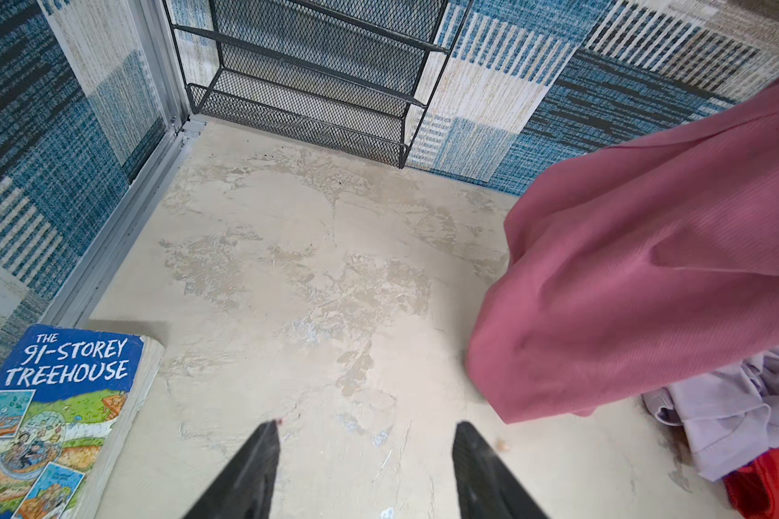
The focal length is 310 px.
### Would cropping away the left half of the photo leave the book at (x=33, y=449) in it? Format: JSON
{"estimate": "no"}

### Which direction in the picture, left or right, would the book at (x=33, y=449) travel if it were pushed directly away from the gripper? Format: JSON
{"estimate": "left"}

